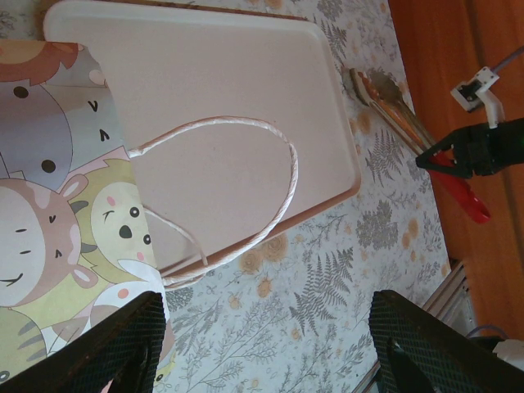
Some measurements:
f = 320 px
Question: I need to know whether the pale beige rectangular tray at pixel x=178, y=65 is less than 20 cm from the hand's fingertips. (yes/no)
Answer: no

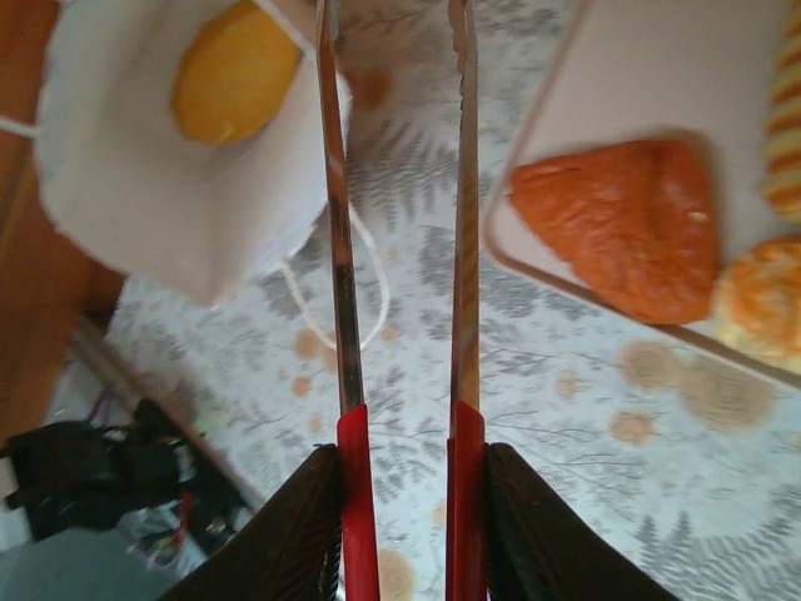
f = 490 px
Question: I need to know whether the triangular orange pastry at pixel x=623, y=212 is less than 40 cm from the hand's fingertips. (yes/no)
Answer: yes

